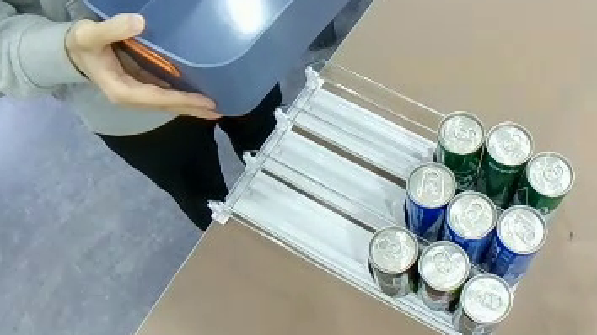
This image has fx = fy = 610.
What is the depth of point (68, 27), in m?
0.519
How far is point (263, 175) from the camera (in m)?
0.787
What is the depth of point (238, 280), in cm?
73.6
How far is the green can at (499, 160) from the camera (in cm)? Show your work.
True size ≈ 4.5 cm
Edge pixels: (484, 154), (522, 171)
Apparent size = sqrt((522 - 484)^2 + (171 - 154)^2) = 42 px
Distance = focal length * true size / apparent size = 610 * 4.5 / 42 = 65.4 cm
